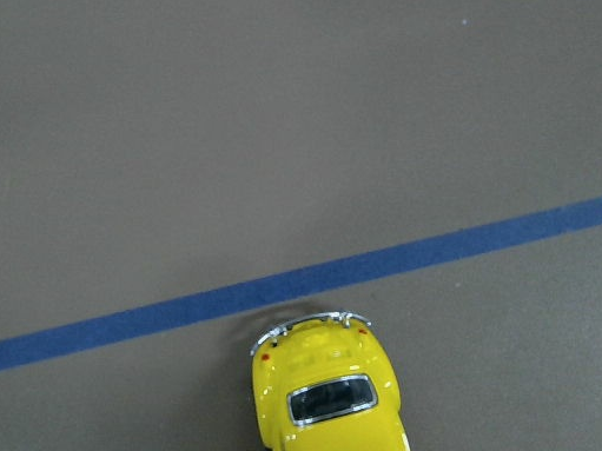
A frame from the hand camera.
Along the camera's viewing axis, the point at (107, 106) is 0.20 m out.
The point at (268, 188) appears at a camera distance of 0.20 m.
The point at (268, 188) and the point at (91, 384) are 0.09 m apart.
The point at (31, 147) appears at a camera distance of 0.19 m.
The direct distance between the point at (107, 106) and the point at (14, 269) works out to 0.07 m.
